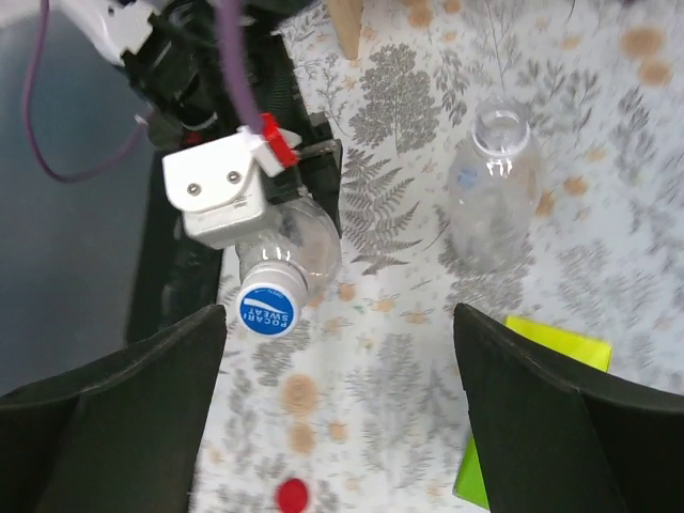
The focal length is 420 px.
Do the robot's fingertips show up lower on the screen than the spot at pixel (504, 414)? no
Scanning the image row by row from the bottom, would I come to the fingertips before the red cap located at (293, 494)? no
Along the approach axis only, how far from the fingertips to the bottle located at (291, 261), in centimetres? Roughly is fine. about 5 cm
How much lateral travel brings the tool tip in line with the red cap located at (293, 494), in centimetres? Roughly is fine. 5 cm left
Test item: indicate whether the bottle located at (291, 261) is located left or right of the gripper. left
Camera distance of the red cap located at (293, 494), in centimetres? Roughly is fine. about 40 cm
